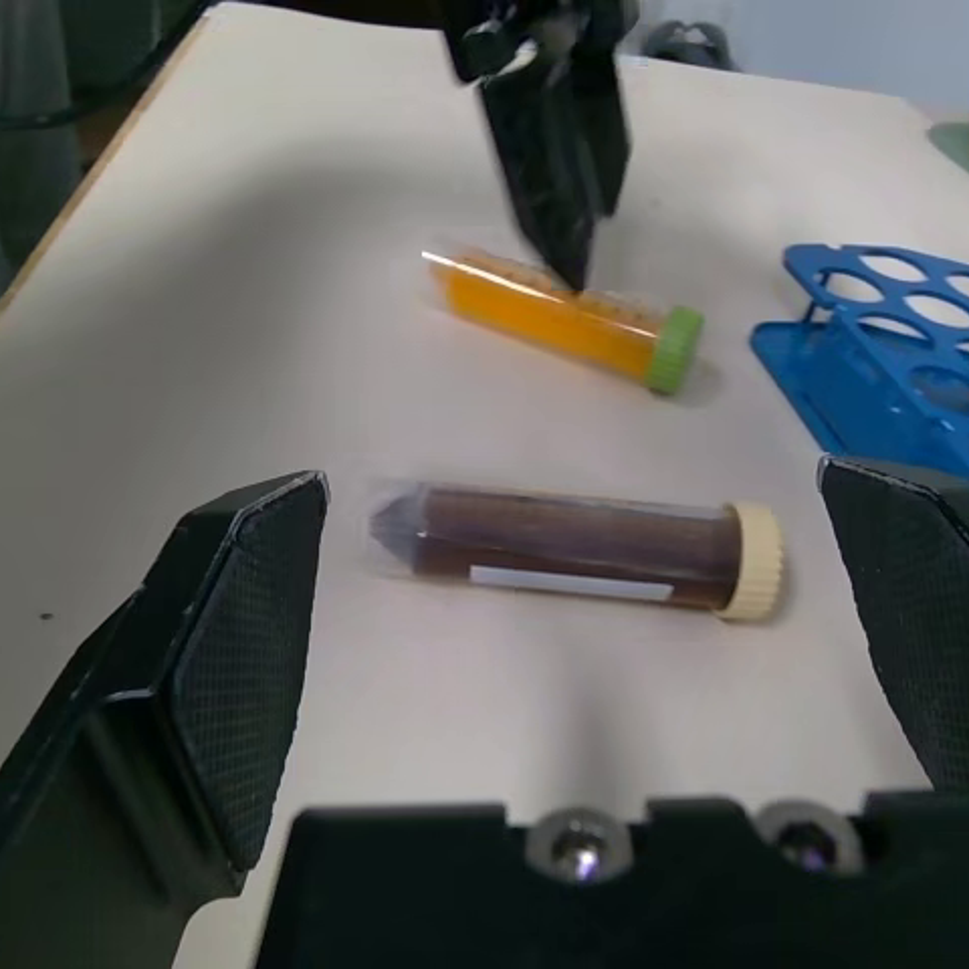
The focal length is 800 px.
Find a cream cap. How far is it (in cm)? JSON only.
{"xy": [754, 600], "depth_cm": 21.3}
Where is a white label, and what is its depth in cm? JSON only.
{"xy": [485, 576], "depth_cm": 21.2}
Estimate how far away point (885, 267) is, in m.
0.37
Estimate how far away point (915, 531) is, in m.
0.08
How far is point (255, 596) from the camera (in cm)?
7.8
